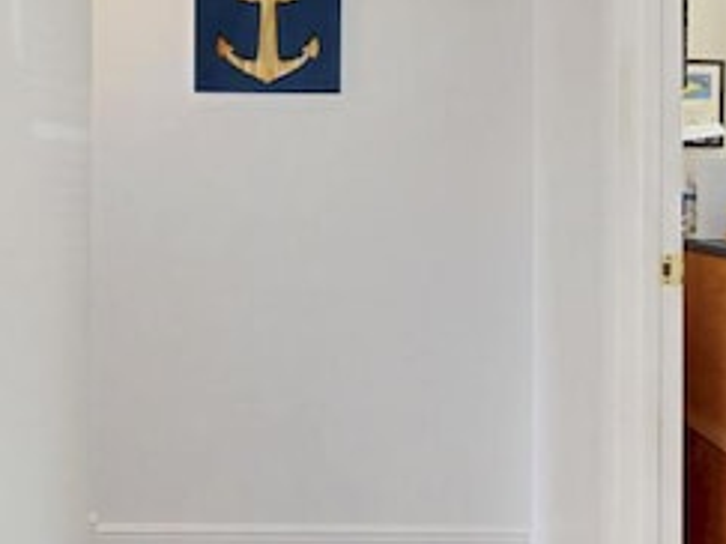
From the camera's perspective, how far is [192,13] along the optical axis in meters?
3.18

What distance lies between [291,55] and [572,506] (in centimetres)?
138

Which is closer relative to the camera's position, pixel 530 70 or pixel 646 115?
pixel 646 115

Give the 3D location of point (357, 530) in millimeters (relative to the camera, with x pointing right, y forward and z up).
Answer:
(-16, 3294, -699)

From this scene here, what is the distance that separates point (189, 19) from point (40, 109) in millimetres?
1855

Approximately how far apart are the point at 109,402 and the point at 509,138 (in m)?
1.31

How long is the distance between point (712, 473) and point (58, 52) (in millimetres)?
1763

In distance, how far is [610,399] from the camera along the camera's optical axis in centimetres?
219

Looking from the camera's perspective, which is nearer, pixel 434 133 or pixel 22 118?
pixel 22 118

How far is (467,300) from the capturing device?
10.7 ft

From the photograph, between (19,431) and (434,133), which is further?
(434,133)

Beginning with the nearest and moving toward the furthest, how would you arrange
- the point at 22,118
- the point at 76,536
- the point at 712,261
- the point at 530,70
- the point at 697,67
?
the point at 22,118, the point at 76,536, the point at 712,261, the point at 530,70, the point at 697,67

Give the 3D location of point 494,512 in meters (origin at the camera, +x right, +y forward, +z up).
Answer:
(0.36, 3.30, -0.65)

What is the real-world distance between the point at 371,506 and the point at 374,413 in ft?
0.83

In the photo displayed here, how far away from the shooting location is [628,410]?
2.15 m

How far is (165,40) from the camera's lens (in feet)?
10.5

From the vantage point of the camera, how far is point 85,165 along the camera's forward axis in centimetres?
163

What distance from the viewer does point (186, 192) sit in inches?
127

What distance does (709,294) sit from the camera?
2566 mm

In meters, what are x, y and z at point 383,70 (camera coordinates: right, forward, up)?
(0.06, 3.20, 0.55)

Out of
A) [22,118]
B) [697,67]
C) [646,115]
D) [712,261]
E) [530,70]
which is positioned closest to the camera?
[22,118]

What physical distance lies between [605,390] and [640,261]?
27cm

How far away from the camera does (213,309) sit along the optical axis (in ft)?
10.7
